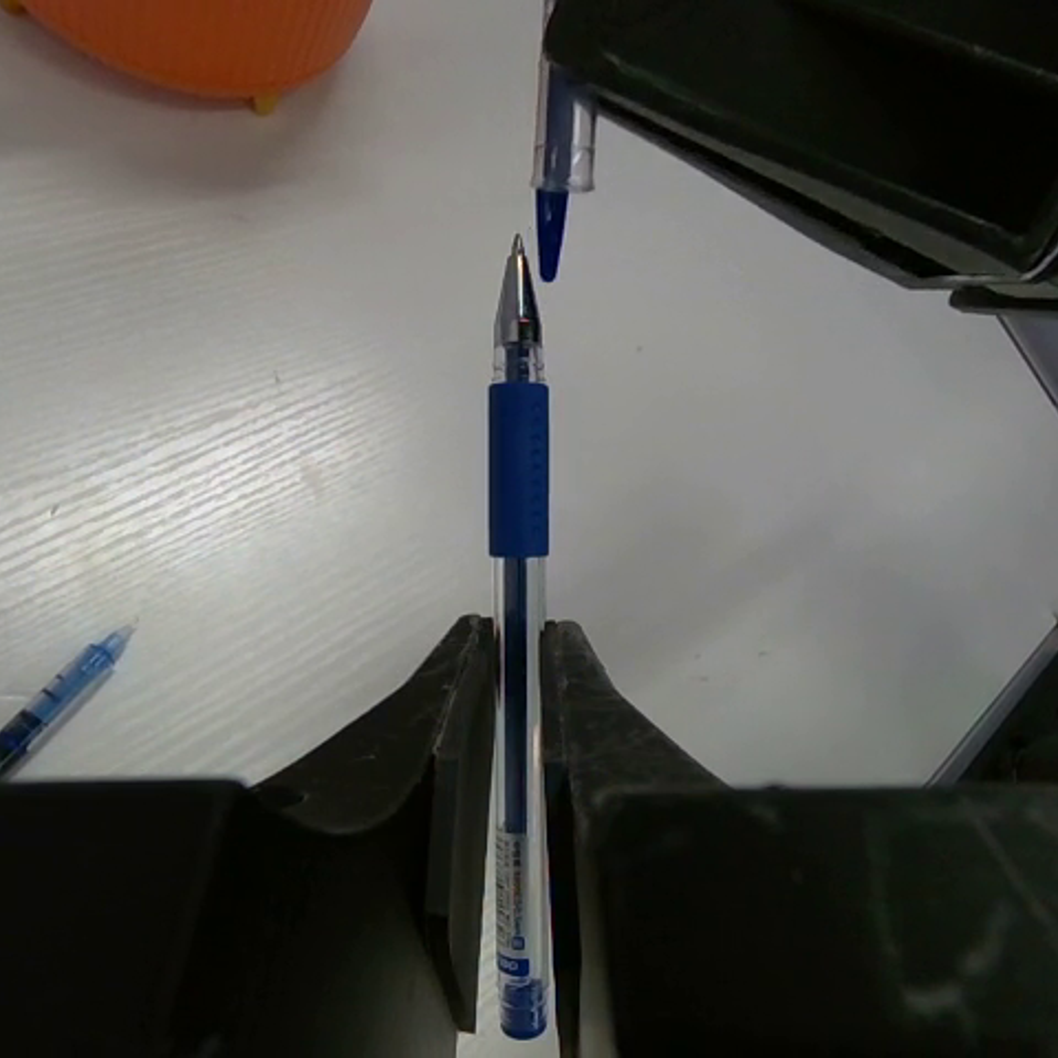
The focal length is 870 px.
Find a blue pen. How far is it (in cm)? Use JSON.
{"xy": [78, 682], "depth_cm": 24.5}
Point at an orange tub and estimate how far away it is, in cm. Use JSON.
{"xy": [225, 49], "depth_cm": 29.7}
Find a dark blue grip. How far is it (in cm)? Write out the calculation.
Position in the image: (519, 430)
Opposite edges: (519, 382), (519, 556)
Span in the image = 556 - 382 = 174 px
Actual span ≈ 2.9 cm
Distance from the camera = focal length × actual span / span in the image = 870 × 2.9 / 174 = 14.5 cm
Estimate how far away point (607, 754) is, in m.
0.09
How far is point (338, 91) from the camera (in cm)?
36.2
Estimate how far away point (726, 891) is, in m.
0.03
